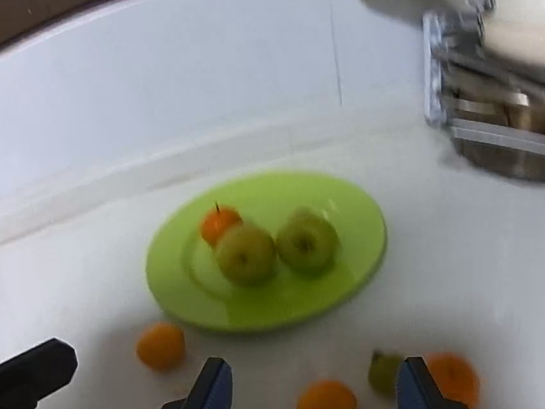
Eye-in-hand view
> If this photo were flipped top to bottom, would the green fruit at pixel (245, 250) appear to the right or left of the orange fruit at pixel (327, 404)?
left
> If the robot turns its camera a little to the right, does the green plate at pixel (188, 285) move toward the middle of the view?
no
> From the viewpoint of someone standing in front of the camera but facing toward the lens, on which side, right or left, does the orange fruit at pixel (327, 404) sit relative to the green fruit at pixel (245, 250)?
left
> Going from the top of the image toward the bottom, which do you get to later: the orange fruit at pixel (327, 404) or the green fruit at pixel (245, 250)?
the orange fruit
